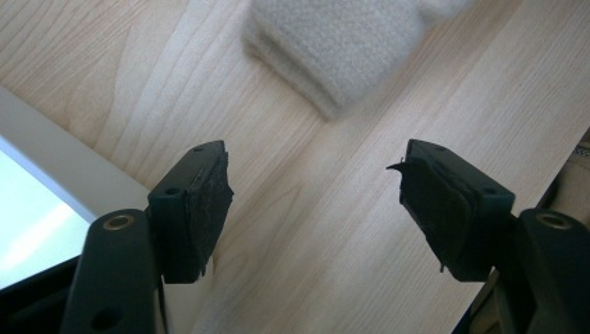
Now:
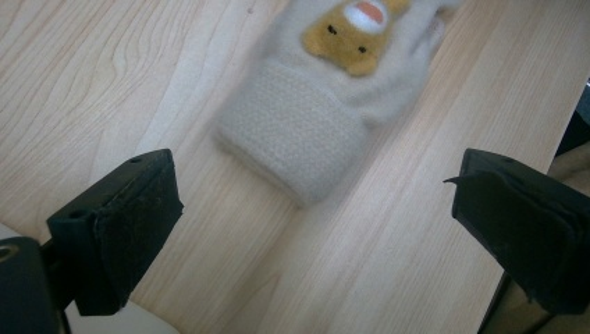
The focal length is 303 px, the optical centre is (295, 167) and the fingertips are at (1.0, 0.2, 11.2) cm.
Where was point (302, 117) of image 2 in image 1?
[343, 6]
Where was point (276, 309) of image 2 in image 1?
[294, 220]
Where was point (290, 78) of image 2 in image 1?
out of view
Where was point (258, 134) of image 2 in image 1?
[291, 23]
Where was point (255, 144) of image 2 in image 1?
[288, 34]
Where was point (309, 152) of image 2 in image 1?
[346, 49]
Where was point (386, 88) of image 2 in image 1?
out of view
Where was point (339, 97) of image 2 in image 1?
out of view
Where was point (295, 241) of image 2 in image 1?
[319, 154]
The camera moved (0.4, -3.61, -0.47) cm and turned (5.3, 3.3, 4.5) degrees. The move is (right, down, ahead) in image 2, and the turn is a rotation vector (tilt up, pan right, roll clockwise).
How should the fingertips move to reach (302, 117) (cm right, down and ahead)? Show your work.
Same point in image 1: (343, 6)
Lens distortion: small
Without the rotation = (343, 6) rotated by (-5.3, -3.3, -4.5) degrees = (313, 39)
Disparity in y = 39 - 117 = -78 px
Pixels from centre = 39 - 167 = -128 px
Depth = (focal length * move down - pixels from centre * move ahead) / disparity = (303 * (-3.61) - (-128) * (-0.47)) / (-78) = (-1093.83 - 60.16) / (-78) = -1153.99 / (-78) = 14.8 cm
Right of the camera = (x - centre x) * depth / focal length = (302 - 295) * 14.8 / 303 = 0.3 cm
Down from the camera = (y - centre y) * depth / focal length = (117 - 167) * 14.8 / 303 = -2.4 cm
Offset = (right, down, depth) - fingertips = (0.3, -2.4, 14.8) - (1.0, 0.2, 11.2) = (-0.7, -2.6, 3.6) cm
Between the fingers? no
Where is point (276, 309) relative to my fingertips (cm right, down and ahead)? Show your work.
Same point in image 1: (294, 220)
Lens distortion: small
Without the rotation = (294, 220) rotated by (-5.3, -3.3, -4.5) degrees = (282, 250)
Disparity in y = 250 - 309 = -59 px
Pixels from centre = 250 - 167 = 83 px
Depth = (focal length * move down - pixels from centre * move ahead) / disparity = (303 * (-3.61) - 83 * (-0.47)) / (-59) = (-1093.83 - (-39.01)) / (-59) = -1054.82 / (-59) = 17.9 cm
Right of the camera = (x - centre x) * depth / focal length = (276 - 295) * 17.9 / 303 = -1.1 cm
Down from the camera = (y - centre y) * depth / focal length = (309 - 167) * 17.9 / 303 = 8.4 cm
Offset = (right, down, depth) - fingertips = (-1.1, 8.4, 17.9) - (1.0, 0.2, 11.2) = (-2.1, 8.2, 6.7) cm
Between the fingers? no
